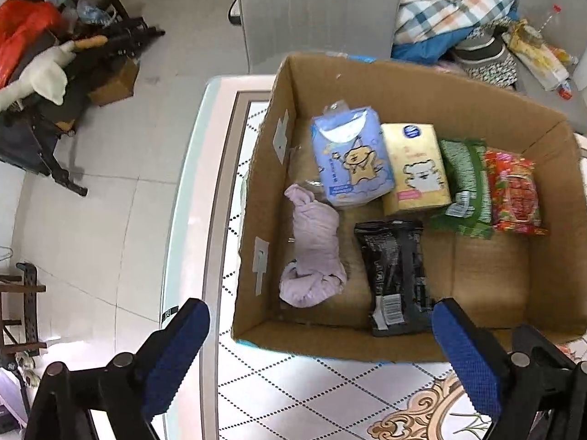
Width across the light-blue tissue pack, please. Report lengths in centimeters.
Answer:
7.0cm
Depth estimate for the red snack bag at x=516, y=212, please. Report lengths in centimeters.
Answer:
26.4cm
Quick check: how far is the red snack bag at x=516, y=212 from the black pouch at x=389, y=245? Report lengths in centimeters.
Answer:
16.1cm
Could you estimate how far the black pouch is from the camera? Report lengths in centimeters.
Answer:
27.1cm
